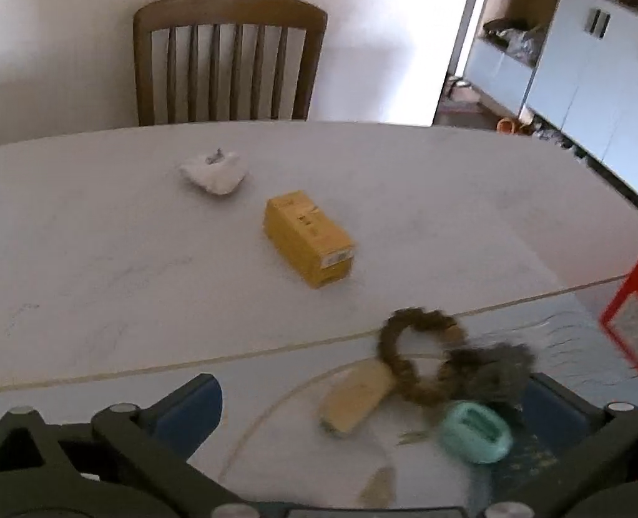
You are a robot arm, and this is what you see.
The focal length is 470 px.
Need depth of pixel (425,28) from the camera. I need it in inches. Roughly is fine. 46 in
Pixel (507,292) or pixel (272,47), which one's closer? pixel (507,292)
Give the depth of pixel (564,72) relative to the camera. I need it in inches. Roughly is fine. 84 in
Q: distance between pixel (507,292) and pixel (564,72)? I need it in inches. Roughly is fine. 93 in
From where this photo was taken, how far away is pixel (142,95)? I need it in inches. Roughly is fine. 39 in
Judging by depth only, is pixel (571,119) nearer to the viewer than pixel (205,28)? no
